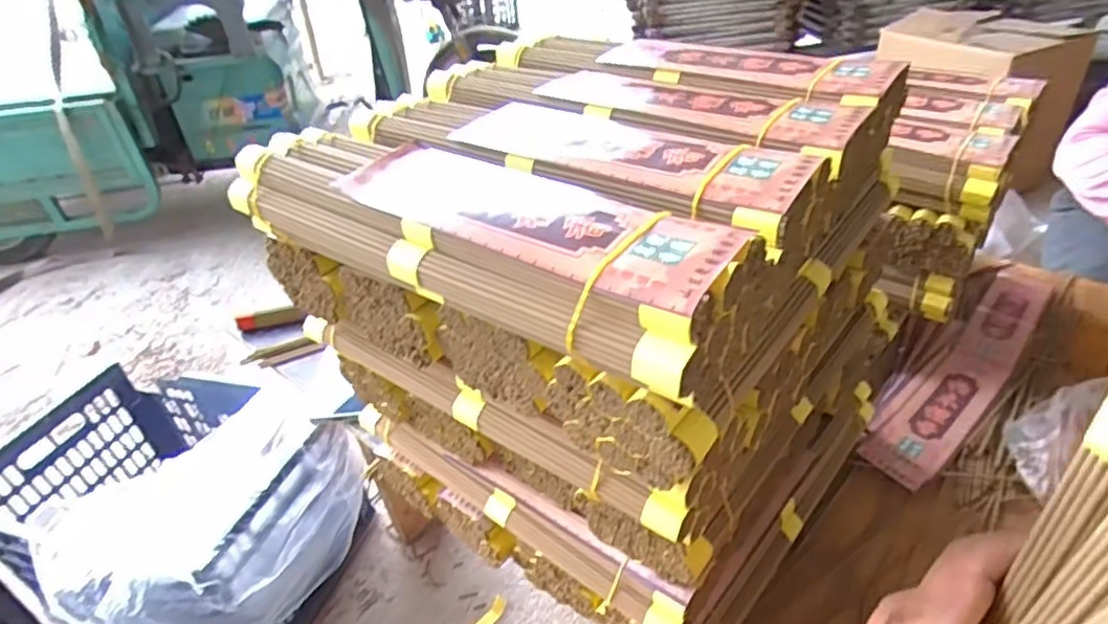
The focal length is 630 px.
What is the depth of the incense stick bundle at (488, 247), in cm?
33.0
